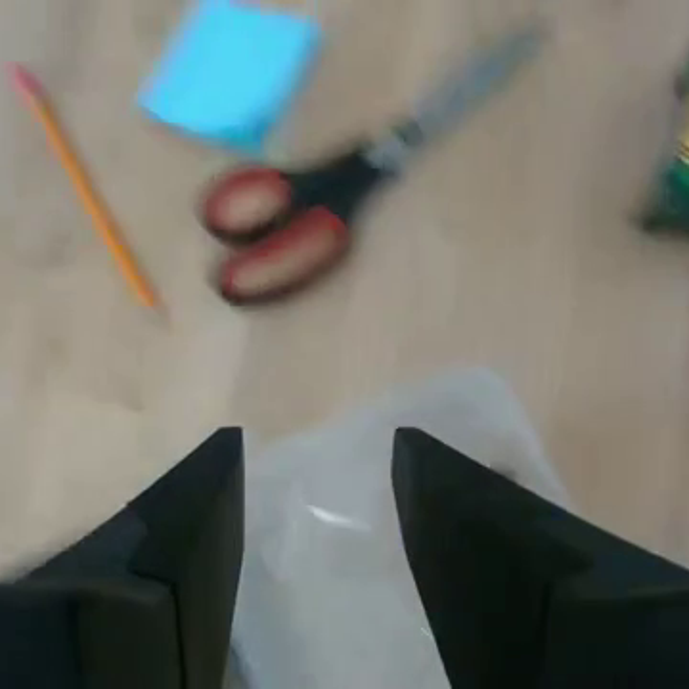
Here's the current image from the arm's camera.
Q: Looking at this photo, what's the depth of the orange pencil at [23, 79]? Use centimeters.
A: 37.5
Q: You're looking through the wrist camera. How would you move to aim straight at the orange pencil? Use centimeters. Count left and up as positive.
A: +15.8, +8.2
Q: How far the fingers are from the red-handled scissors? Use centimeters.
A: 21.3
